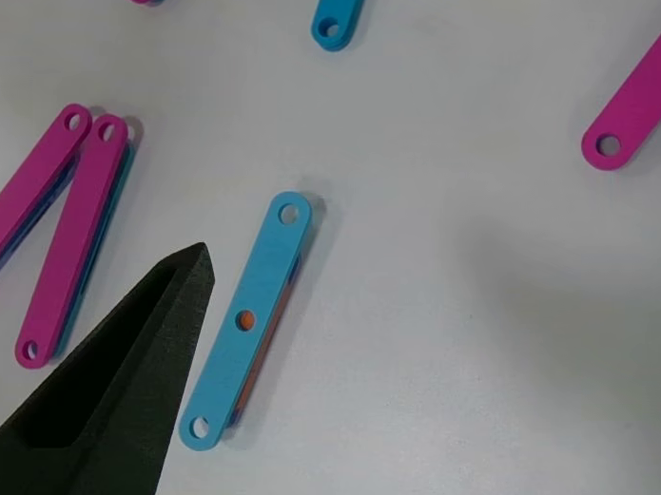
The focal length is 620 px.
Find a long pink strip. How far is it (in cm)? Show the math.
Location: (100, 161)
Edge pixels: (29, 367), (116, 116)
Apparent size = sqrt((116 - 29)^2 + (367 - 116)^2) = 266 px
Physical size: about 12.8 cm
Distance from the camera = focal length * physical size / apparent size = 620 * 12.8 / 266 = 29.8 cm
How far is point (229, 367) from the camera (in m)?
0.27
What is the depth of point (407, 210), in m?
0.27
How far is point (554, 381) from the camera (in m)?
0.24
